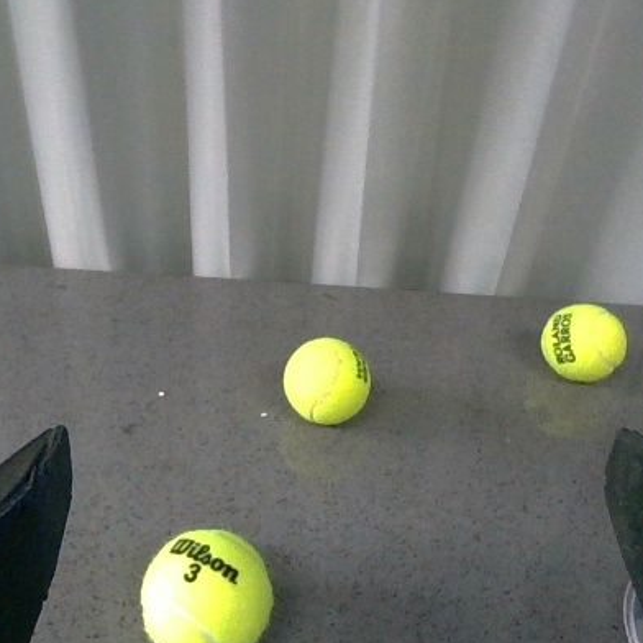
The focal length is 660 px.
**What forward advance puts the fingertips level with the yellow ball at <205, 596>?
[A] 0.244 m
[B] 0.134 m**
B

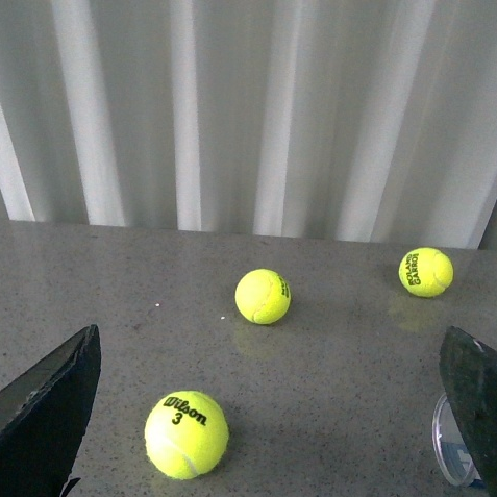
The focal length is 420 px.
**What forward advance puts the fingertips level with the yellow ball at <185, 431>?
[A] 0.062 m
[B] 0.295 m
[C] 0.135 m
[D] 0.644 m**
C

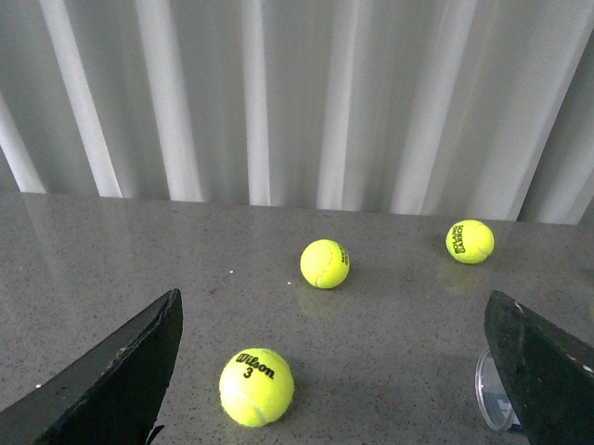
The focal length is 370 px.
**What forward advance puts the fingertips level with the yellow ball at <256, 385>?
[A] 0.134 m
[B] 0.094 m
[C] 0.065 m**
A

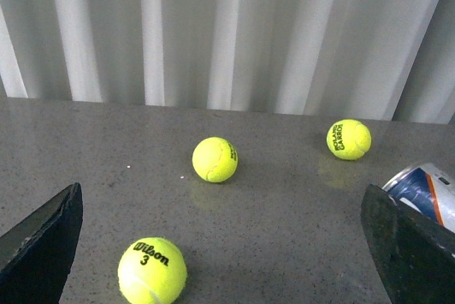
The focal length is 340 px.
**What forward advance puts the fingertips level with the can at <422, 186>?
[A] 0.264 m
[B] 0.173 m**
B

